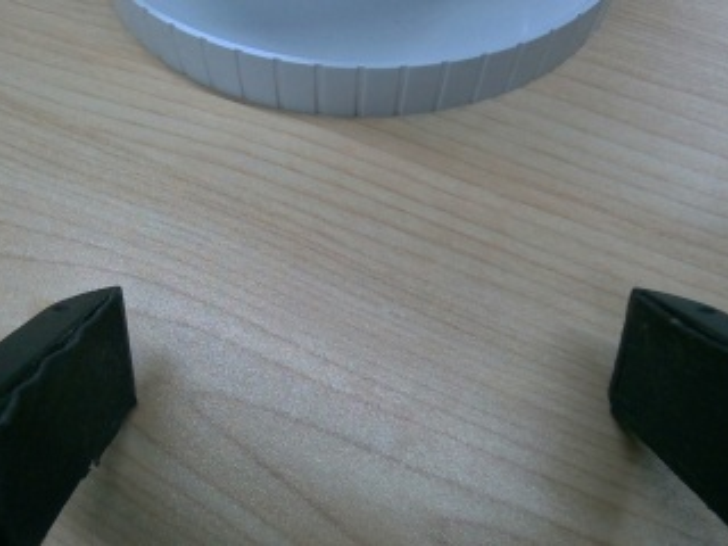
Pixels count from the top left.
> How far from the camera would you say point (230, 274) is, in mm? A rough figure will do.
approximately 105 millimetres
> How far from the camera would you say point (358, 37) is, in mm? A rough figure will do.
approximately 122 millimetres
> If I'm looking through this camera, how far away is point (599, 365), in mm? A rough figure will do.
approximately 101 millimetres
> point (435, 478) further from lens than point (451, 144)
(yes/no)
no
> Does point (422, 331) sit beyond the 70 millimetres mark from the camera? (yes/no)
yes
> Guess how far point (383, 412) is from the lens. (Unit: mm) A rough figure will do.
approximately 94 millimetres
